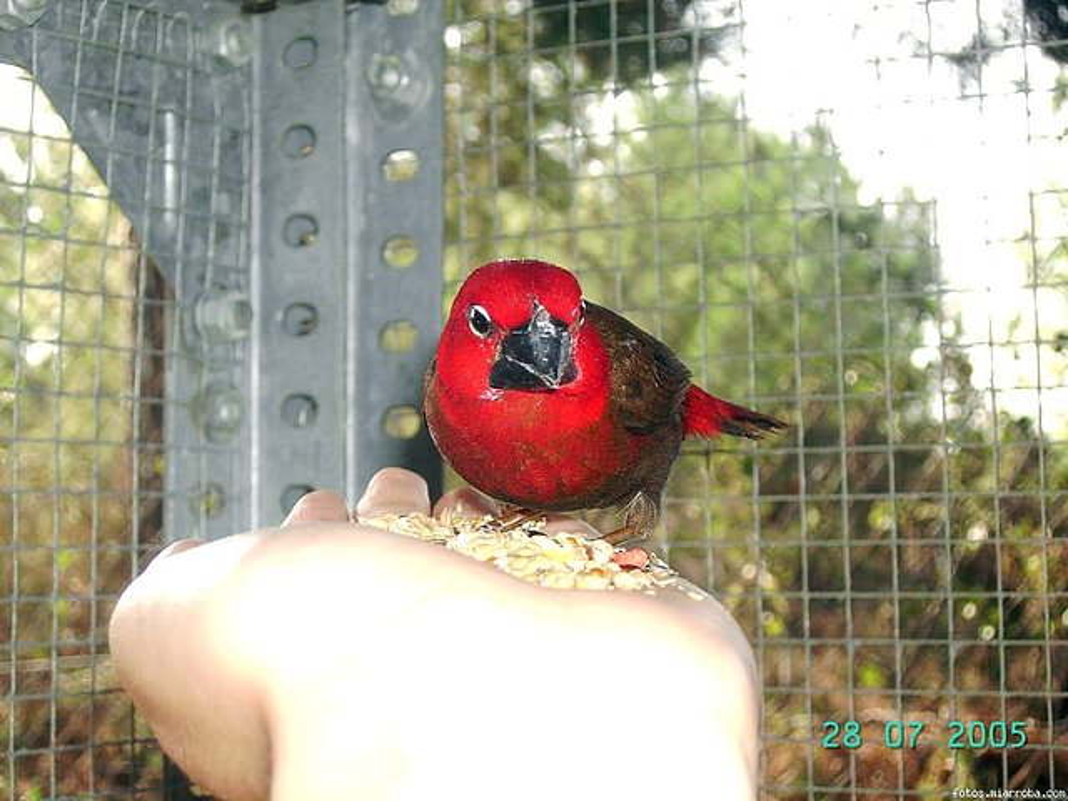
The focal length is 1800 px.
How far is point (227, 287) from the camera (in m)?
0.308
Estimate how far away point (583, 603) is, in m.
0.204
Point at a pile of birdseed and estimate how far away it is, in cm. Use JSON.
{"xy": [539, 554], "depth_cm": 24.4}
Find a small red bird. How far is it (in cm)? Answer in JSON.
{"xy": [564, 399], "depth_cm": 31.7}
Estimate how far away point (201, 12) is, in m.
0.304
